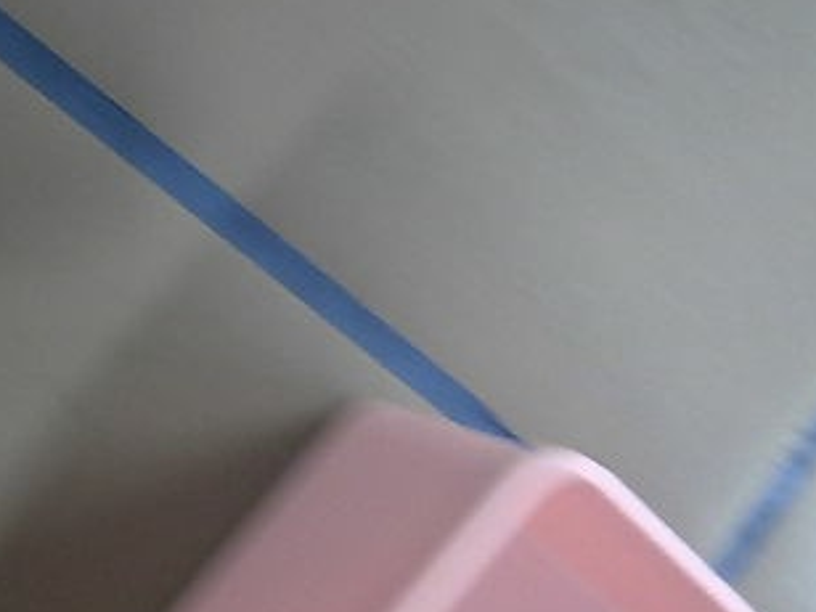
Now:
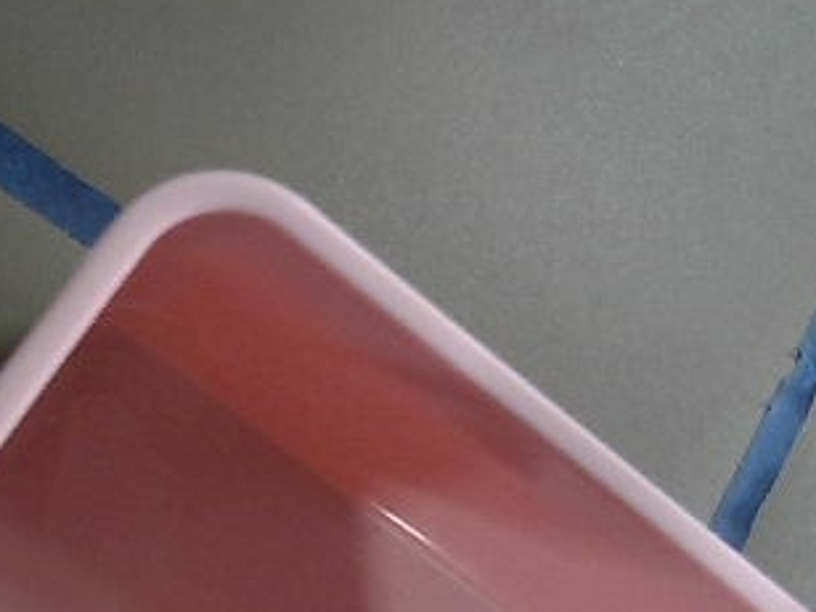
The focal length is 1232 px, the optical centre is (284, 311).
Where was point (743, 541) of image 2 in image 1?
[620, 472]
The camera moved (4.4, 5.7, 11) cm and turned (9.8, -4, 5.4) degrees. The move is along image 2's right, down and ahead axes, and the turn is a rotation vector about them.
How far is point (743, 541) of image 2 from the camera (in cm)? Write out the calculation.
Same point in image 1: (620, 472)
Lens distortion: small
Without the rotation = (620, 472) rotated by (-9.8, 4, -5.4) degrees = (754, 660)
Shift in y = 660 - 541 = 119 px
Pixels from centre = 660 - 311 = 349 px
Depth = (focal length * move down - pixels from centre * move ahead) / shift = (1232 * 5.7 - 349 * 11) / 119 = (7022.4 - 3839) / 119 = 3183.4 / 119 = 26.8 cm
